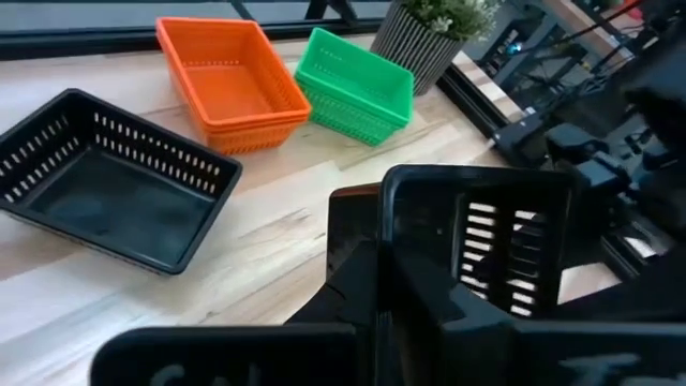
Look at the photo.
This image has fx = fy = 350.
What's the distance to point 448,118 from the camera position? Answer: 62.2 centimetres
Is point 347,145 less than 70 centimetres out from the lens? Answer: yep
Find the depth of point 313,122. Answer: 47.2 centimetres
